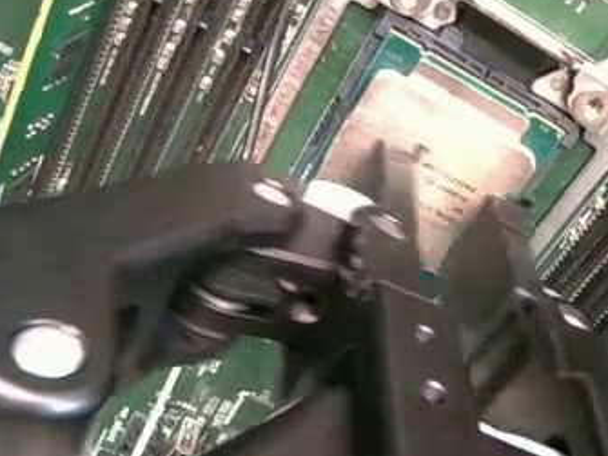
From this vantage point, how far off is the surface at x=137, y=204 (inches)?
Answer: 3.8 in.
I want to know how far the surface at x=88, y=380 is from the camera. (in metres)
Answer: 0.067 m.
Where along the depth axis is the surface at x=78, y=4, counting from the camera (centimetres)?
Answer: 14.0 cm.
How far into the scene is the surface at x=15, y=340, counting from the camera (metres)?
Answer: 0.067 m.
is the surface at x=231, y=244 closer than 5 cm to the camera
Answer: No.
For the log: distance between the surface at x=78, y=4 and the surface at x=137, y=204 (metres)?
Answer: 0.062 m.
